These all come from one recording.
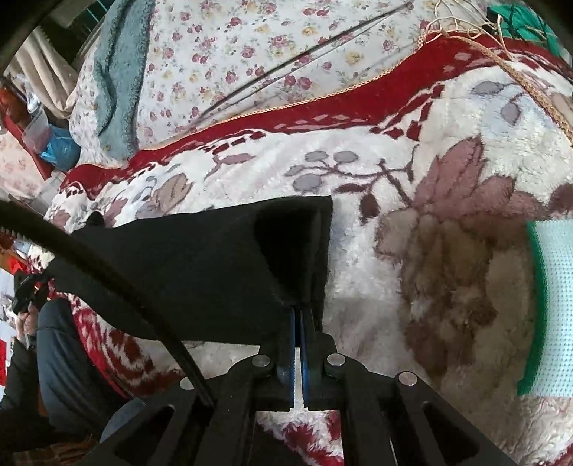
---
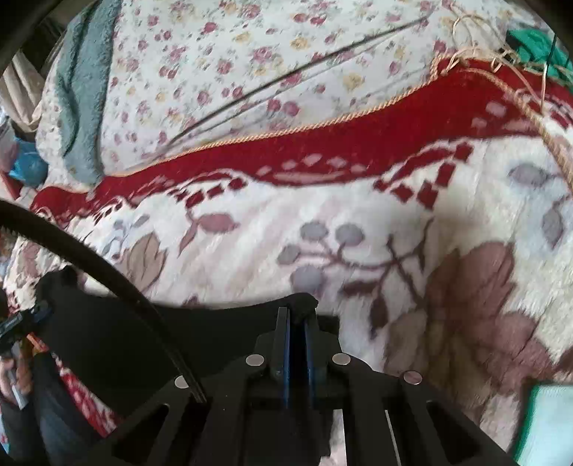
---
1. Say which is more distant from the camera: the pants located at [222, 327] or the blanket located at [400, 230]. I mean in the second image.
blanket
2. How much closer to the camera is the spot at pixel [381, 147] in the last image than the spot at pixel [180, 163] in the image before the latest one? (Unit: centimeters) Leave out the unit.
7.9
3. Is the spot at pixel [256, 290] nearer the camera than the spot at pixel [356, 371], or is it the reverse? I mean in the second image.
spot at pixel [356, 371]
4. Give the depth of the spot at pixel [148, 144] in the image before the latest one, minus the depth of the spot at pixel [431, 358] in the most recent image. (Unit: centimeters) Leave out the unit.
40.5
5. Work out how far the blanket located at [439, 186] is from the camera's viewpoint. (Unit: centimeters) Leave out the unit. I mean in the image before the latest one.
15.5
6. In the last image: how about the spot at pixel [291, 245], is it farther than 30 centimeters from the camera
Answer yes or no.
no
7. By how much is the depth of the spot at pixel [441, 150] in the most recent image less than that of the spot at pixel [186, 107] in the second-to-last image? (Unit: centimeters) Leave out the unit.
25.1
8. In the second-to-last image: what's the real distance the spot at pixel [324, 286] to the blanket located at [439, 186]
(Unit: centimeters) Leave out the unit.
12.5
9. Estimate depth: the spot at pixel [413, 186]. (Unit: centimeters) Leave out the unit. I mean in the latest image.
20.7
